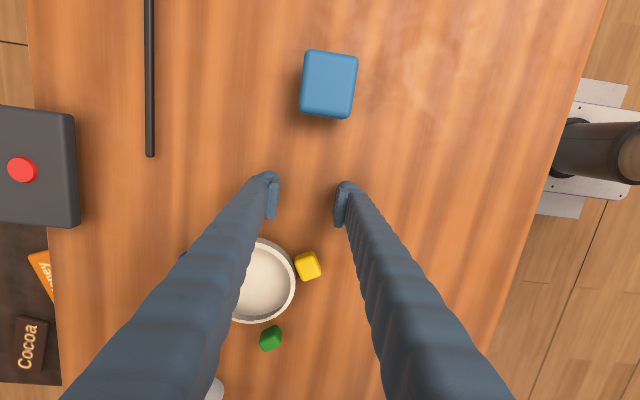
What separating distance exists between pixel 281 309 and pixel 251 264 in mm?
67

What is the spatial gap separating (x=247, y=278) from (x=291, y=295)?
5.9 cm

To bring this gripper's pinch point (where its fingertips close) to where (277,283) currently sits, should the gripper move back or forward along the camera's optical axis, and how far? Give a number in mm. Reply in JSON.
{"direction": "forward", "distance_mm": 42}

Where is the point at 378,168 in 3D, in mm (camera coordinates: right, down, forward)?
(68, -36, 317)

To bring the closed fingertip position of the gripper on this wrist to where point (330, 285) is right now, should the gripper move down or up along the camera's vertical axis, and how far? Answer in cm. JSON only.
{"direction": "down", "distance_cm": 11.1}

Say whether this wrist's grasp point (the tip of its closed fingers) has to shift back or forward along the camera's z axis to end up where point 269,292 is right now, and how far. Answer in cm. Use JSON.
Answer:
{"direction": "forward", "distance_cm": 4.5}

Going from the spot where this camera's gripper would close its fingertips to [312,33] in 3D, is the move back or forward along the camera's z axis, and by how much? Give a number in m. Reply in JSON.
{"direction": "back", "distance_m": 0.022}

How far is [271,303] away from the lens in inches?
13.83

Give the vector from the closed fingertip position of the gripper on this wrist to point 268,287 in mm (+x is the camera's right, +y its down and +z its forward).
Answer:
(-50, 112, 43)

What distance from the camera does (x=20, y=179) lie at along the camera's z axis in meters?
0.273

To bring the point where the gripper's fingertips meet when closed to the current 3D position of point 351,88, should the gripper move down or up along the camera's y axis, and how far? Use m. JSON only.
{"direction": "up", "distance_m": 0.100}

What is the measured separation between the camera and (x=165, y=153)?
0.992ft

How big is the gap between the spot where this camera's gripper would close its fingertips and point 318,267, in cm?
8.6

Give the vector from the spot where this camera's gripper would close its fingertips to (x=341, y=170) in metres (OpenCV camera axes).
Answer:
(0.039, -0.032, 0.013)

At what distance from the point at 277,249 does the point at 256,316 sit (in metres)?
0.101

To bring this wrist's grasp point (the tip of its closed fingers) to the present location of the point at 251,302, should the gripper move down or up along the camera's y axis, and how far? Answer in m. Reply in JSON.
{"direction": "down", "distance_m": 0.133}

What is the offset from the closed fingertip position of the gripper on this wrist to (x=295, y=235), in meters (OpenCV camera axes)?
(-0.015, 0.045, 0.030)

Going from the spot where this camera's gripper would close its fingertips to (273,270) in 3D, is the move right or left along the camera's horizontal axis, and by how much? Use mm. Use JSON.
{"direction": "left", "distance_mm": 43}

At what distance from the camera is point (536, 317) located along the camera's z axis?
1346 mm

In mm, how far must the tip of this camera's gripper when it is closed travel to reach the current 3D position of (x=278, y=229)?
58
